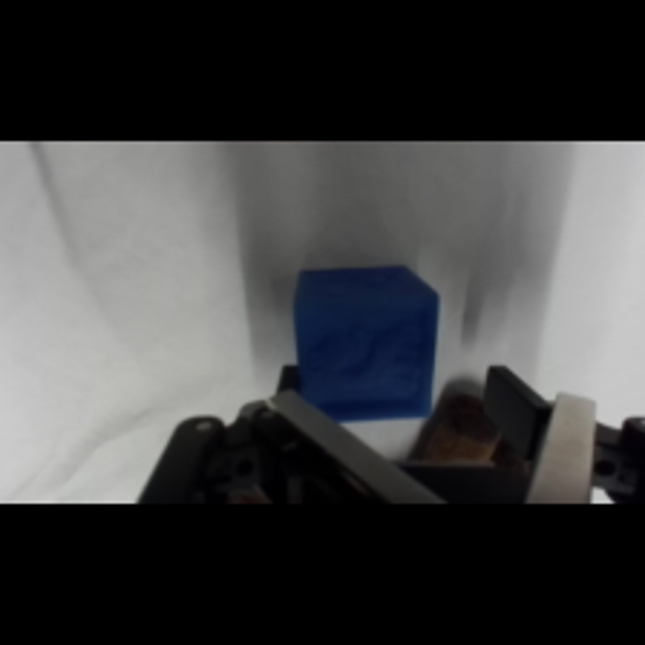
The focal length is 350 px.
Q1. Tell which is farther away: the spot at (133,323) or the blue cube near (364,341).
A1. The spot at (133,323)

Q2. Tell which is farther away: the spot at (171,205) or the spot at (53,372).
A2. The spot at (53,372)

Q3. Work out how far the spot at (237,318) is from the camera's viewpoint. Give it in centimeters.
A3. 18.3 centimetres

Q4. Tell me how far into the scene the spot at (142,159) sits, measured from the camera. Give it in centimeters.
A4. 15.8 centimetres

